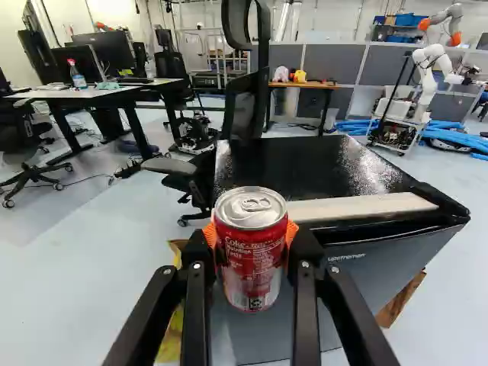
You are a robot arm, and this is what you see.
How long is the red can at pixel (252, 263) please in cm?
11.6 centimeters
Checking: how far is the red can at pixel (252, 263) from my camera right now in cm?
14.0 centimeters
In the real world, how wide is the red can at pixel (252, 263) in cm?
4.7 centimeters
